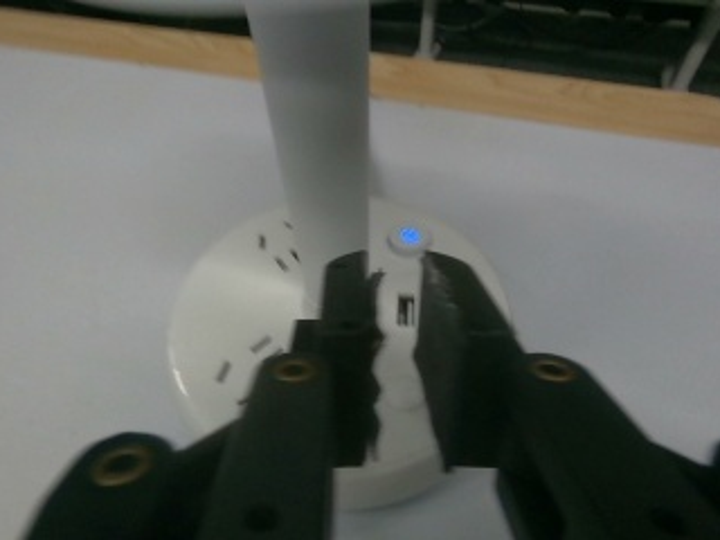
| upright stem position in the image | x=311, y=124 |
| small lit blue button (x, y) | x=410, y=237 |
